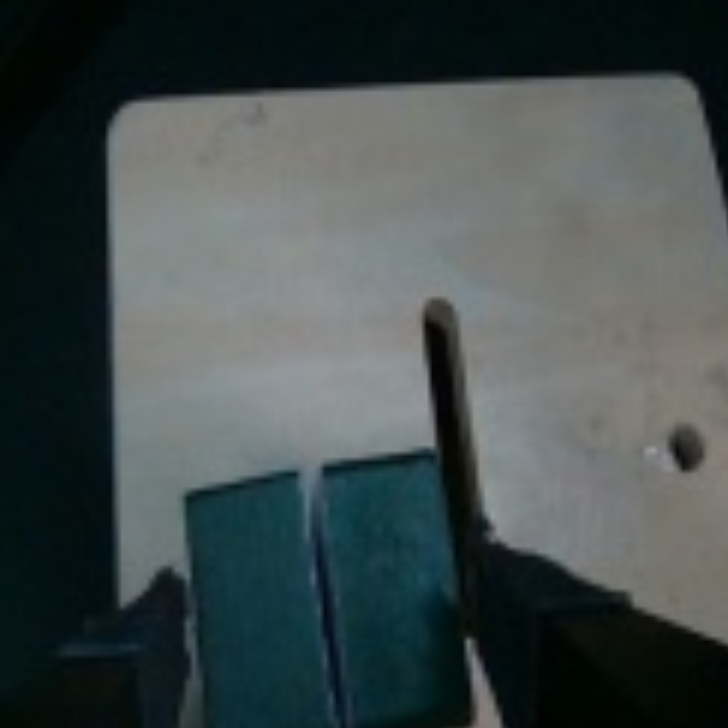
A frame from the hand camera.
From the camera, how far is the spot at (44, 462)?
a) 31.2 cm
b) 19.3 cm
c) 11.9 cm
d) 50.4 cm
a
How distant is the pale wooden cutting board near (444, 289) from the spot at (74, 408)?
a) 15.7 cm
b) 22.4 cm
a
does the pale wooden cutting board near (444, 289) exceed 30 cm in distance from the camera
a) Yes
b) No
b
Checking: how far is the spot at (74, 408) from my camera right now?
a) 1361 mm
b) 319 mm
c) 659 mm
b
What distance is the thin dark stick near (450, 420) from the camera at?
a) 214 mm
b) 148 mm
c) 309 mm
a
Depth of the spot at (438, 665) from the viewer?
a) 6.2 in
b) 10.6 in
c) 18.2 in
a
